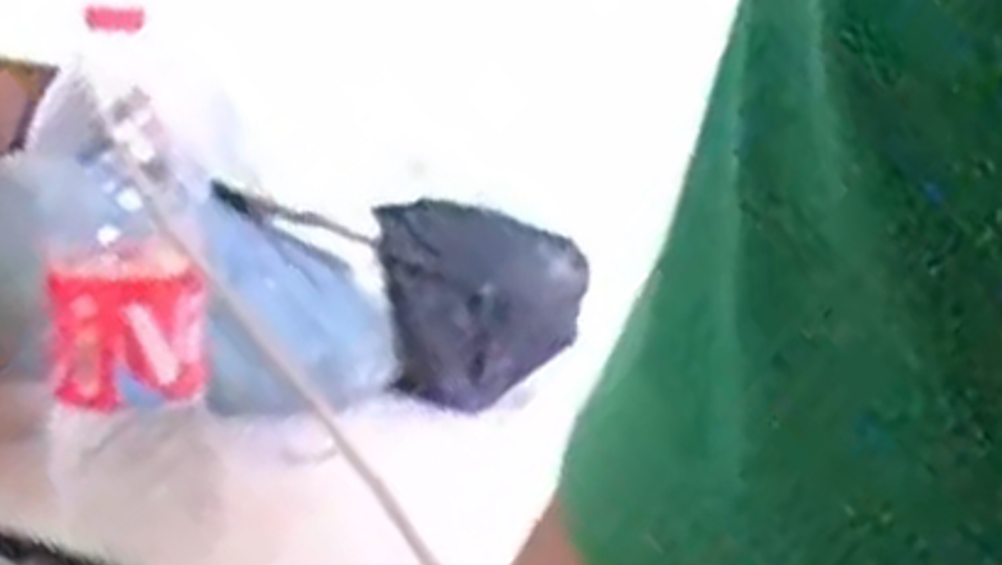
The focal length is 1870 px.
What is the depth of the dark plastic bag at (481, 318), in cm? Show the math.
Edge pixels: (383, 281), (589, 281)
Real size ≈ 14.6 cm
Size in the image = 589 − 383 = 206 px
Distance = focal length × real size / size in the image = 1870 × 14.6 / 206 = 132.5 cm
